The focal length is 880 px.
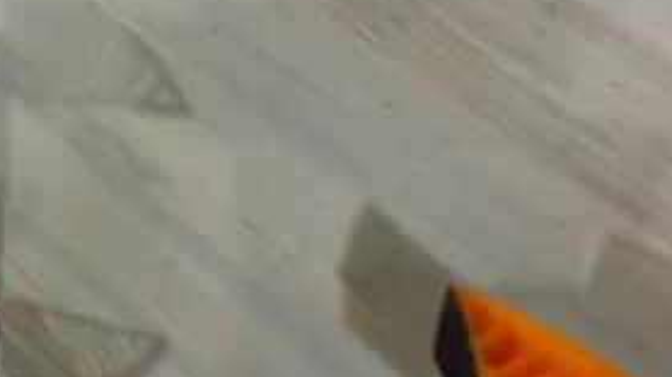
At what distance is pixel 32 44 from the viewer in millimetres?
394

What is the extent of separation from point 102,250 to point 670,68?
0.762 feet

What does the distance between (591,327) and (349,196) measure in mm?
94

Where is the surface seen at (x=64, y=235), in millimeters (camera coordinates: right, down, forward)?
(-125, 21, 395)

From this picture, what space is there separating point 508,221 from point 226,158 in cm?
11.3

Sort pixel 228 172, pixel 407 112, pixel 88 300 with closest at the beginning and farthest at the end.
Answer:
pixel 407 112 < pixel 228 172 < pixel 88 300

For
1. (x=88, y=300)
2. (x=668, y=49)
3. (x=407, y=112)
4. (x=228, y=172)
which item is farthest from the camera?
(x=88, y=300)

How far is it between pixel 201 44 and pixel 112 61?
0.046m

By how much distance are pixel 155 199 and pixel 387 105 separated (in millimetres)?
109

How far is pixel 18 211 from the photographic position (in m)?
0.405

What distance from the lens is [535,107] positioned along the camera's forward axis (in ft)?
1.010

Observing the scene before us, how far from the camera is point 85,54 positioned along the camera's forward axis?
382 mm

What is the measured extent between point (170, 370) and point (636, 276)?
18.9 cm

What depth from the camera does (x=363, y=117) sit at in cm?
33.2

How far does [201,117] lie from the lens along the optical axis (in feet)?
1.182

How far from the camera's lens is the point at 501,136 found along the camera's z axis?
1.027 ft

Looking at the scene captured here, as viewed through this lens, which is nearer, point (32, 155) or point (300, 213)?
point (300, 213)

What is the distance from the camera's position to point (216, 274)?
36.3 centimetres

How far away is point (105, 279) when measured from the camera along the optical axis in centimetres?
38.6

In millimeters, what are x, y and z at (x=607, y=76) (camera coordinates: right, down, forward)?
(83, -34, 299)

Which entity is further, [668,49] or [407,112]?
[407,112]

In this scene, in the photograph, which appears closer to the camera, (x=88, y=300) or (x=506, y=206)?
(x=506, y=206)

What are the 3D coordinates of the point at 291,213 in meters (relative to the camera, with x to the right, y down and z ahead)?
(-0.018, 0.010, 0.347)
